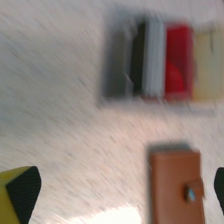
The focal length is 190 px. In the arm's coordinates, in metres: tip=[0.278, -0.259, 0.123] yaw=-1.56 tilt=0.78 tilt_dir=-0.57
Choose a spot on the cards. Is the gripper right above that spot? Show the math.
Cards: pixel (163, 61)
Spot straight below the gripper: (75, 157)
Gap right in the image ≈ 0.072 m
Gap up in the image ≈ 0.097 m
Image right, in the arm's axes = (cos(yaw), sin(yaw)) = (cos(-1.56), sin(-1.56)) = (0.011, -1.000)
Image up, in the arm's axes = (-sin(yaw), cos(yaw)) = (1.000, 0.011)
Move = gap right * image right + gap up * image up = 0.072 * (0.011, -1.000) + 0.097 * (1.000, 0.011) = (0.098, -0.071) m
Target = tip + move = (0.278, -0.259) + (0.098, -0.071) = (0.376, -0.330) m
Length of the move = sqrt(0.098^2 + (-0.071)^2) = 0.121 m
Lined up (within 0.02 m)? 0.121 >= 0.02, so no
